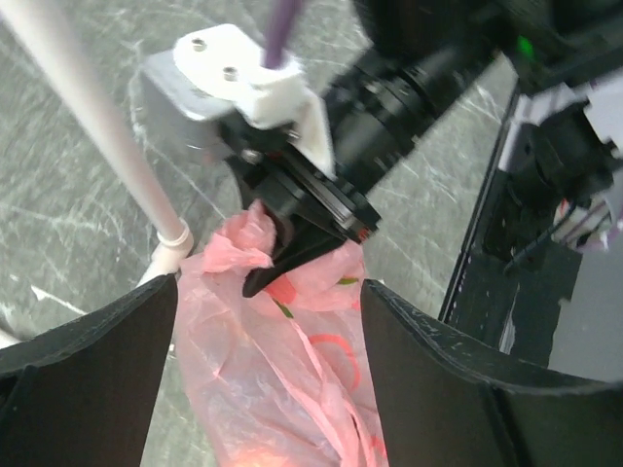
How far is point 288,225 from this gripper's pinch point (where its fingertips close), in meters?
0.06

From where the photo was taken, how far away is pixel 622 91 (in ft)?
1.25

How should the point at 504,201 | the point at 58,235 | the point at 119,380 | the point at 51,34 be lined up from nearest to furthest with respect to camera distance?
1. the point at 119,380
2. the point at 51,34
3. the point at 58,235
4. the point at 504,201

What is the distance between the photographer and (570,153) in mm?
414

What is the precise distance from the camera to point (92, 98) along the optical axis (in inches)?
8.98

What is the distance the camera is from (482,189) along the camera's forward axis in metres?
0.55

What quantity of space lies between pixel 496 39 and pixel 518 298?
0.36 m

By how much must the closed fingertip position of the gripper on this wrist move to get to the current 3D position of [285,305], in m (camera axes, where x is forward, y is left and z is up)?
(0.163, 0.004, -0.035)

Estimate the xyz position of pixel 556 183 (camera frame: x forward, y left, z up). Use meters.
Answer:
(0.442, -0.249, 0.051)

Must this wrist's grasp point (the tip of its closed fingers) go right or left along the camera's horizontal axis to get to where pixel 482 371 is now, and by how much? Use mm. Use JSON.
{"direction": "right", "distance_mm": 44}

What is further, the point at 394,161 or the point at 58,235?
the point at 58,235

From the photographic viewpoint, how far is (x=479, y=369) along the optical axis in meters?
0.07

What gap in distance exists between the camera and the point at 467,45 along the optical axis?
0.20 m

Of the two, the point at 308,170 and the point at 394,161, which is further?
the point at 394,161

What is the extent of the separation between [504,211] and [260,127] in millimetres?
455

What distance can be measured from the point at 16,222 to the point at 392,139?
47.4 cm

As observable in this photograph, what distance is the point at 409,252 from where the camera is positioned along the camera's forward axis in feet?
1.66

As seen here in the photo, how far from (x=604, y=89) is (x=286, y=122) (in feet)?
1.22

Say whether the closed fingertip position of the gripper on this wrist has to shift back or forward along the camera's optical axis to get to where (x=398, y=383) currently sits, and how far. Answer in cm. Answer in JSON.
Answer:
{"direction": "back", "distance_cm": 5.0}

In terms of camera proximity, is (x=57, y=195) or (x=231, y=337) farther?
(x=57, y=195)

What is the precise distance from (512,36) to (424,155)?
1.167 ft

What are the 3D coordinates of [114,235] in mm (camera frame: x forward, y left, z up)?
(481, 233, -3)

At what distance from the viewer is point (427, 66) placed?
0.20 metres

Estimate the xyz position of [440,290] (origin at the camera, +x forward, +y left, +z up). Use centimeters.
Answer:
(49.4, -14.8, -6.6)

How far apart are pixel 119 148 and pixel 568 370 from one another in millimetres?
499

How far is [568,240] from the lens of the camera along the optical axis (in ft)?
1.72

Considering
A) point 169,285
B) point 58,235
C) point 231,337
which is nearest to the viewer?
point 169,285
